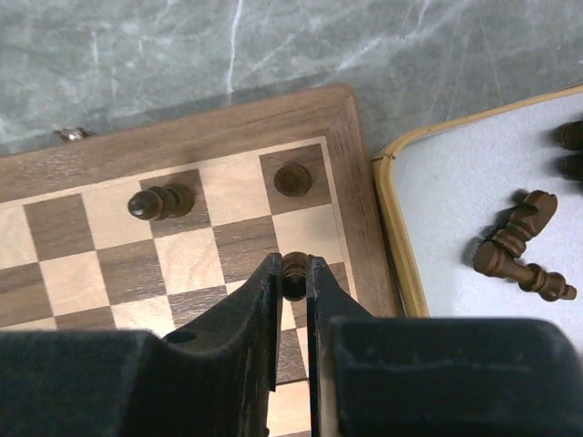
**Question:** Say the depth of the dark pawn located at 293,266. Answer in a sentence.
**Answer:** It's 5.8 inches away.

**Question:** Could you tell me how far apart the point at 0,204 and the dark pawn located at 293,266 really are? Tell me briefly.
**Answer:** About 6.4 inches.

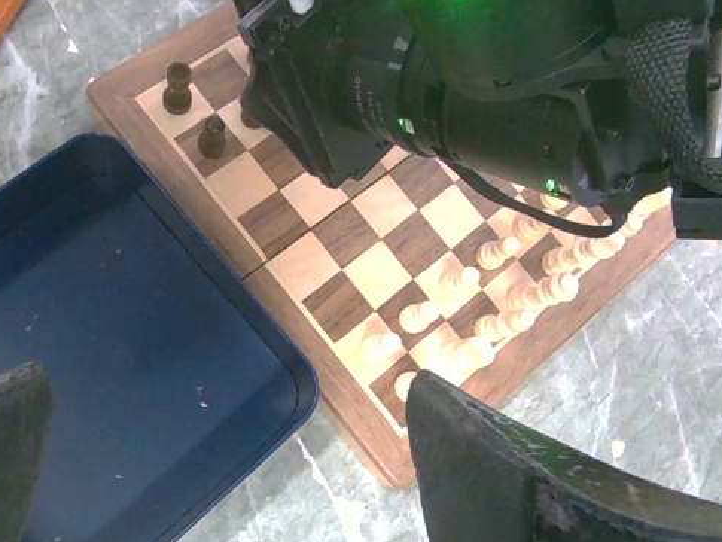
**Question:** Say the depth of the blue tray located at 70,311. Answer in a sentence.
**Answer:** It's 13.3 inches away.

**Question:** Could you tell me how far apart the point at 625,288 and the point at 576,11 really are? Tell me briefly.
**Answer:** About 12.8 inches.

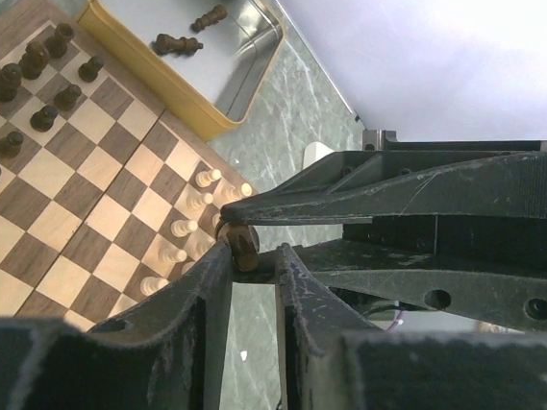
**Question:** Say the depth of the board located at 56,224. Answer in a sentence.
**Answer:** It's 12.5 inches away.

**Question:** Could you tell me how far apart the board located at 56,224 and the point at 266,177 really are? Tell me briefly.
**Answer:** About 10.4 inches.

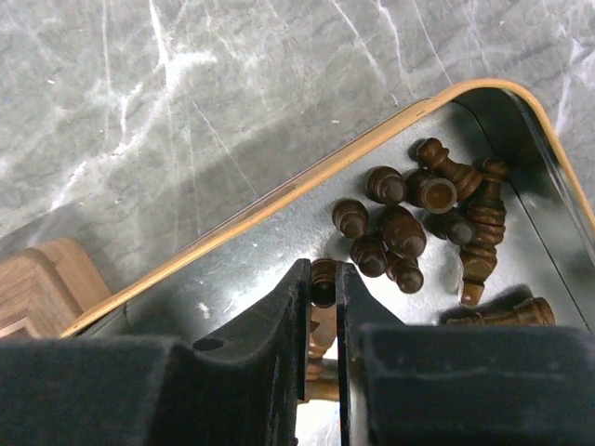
**Question:** Say the depth of the point at 29,188. Answer in a sentence.
**Answer:** It's 7.5 inches away.

**Question:** Could you tell me how far apart the point at 309,215 and the point at 29,188 really are? Tell me briefly.
**Answer:** About 4.9 inches.

